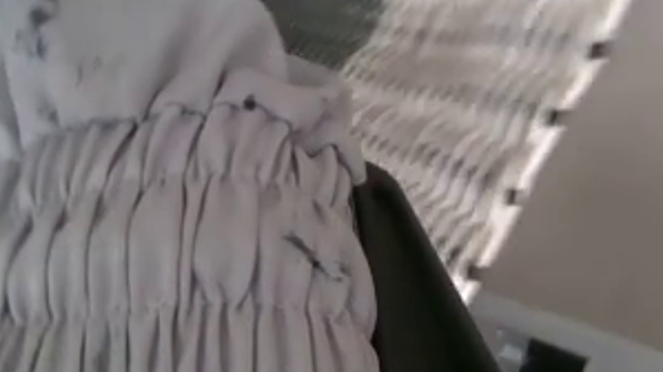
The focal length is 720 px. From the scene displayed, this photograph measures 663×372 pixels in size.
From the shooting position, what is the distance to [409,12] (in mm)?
373

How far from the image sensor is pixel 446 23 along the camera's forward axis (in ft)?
1.166

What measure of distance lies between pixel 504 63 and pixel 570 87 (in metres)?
0.039

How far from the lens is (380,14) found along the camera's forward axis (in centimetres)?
38.8

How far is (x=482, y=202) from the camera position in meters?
0.292

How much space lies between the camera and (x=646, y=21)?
0.874m

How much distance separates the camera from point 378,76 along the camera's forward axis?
14.91 inches

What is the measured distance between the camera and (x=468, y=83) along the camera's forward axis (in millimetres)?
333

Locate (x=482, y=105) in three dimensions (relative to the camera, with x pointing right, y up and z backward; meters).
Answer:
(0.066, 0.036, -0.321)

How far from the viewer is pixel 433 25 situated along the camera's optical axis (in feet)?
1.185

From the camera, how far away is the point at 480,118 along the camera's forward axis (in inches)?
12.54

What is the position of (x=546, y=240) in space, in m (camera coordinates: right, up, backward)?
(0.271, -0.069, -0.927)

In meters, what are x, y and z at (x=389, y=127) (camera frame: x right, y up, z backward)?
(0.028, 0.029, -0.353)
